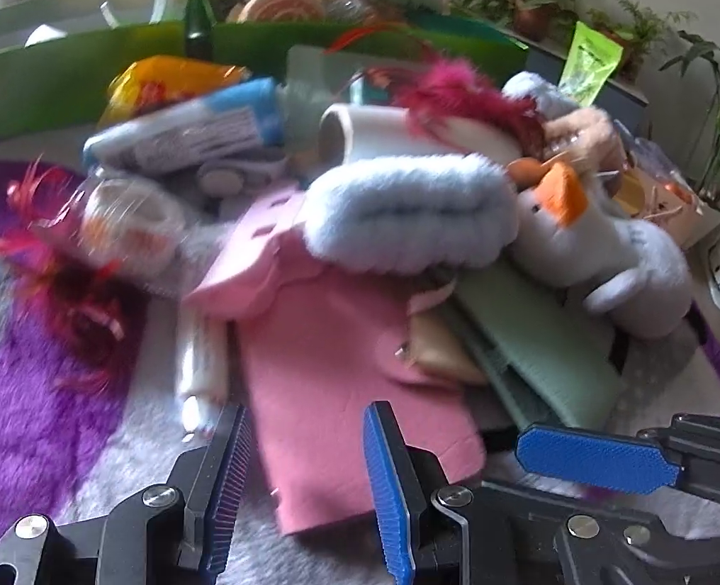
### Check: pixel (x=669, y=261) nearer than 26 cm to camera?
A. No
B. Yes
B

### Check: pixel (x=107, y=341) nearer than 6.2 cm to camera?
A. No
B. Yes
A

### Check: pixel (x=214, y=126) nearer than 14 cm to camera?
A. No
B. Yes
A

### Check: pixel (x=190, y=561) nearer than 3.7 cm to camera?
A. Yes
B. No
B

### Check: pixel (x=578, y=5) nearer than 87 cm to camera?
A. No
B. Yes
A

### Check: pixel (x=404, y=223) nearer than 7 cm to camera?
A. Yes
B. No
B

